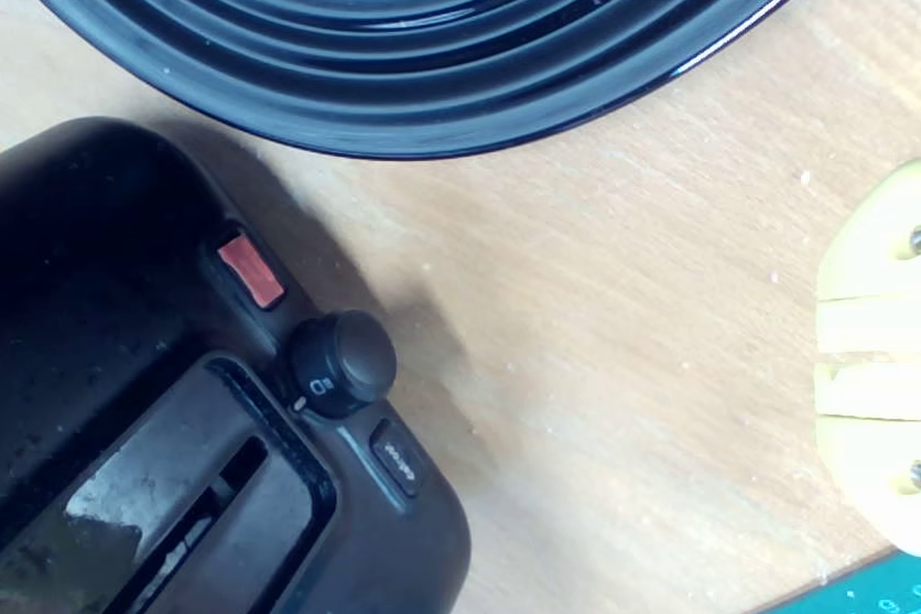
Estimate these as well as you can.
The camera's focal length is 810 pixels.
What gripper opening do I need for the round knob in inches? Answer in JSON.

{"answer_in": 1.5}

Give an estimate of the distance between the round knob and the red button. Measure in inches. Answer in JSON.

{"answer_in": 1.9}

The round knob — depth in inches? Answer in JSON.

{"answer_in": 10.8}

